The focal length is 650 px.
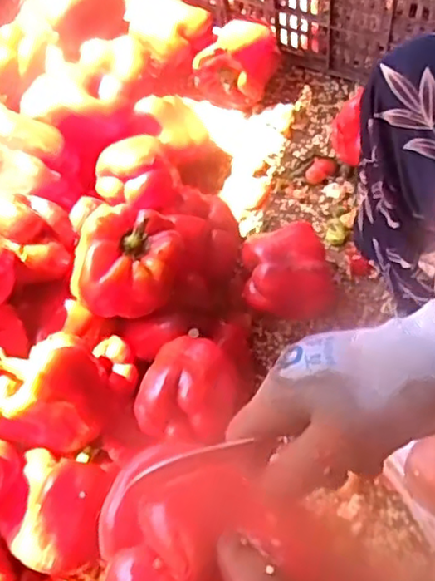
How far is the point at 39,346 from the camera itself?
25.58 inches

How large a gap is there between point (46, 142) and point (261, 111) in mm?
323

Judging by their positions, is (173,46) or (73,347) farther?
(173,46)

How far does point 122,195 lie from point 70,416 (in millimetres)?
235

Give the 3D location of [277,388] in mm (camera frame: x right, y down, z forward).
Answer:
(32, 50, 348)

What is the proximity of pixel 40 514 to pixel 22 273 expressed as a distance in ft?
0.72

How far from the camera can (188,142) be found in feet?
2.70

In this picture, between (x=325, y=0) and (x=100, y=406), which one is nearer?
(x=100, y=406)

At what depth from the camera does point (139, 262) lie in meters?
0.65

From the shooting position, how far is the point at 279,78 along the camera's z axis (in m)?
0.93

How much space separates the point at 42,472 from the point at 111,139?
0.36 m

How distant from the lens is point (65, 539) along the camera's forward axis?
2.023 ft

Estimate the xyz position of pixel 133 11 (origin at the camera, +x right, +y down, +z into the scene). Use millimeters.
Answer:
(-146, -480, 1087)

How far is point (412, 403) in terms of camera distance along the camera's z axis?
0.32 metres

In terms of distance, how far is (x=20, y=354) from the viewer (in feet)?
2.19

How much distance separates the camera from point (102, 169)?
2.341 feet

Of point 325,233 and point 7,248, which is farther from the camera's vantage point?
point 325,233

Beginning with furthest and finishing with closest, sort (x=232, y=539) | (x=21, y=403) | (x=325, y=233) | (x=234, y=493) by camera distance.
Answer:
1. (x=325, y=233)
2. (x=21, y=403)
3. (x=234, y=493)
4. (x=232, y=539)

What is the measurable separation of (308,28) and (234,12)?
11.1cm

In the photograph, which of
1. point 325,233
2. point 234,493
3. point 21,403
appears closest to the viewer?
point 234,493

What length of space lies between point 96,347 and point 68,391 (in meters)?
0.09

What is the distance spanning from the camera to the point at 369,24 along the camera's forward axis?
810 millimetres

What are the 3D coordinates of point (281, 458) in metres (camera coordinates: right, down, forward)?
(0.034, 0.085, 0.348)
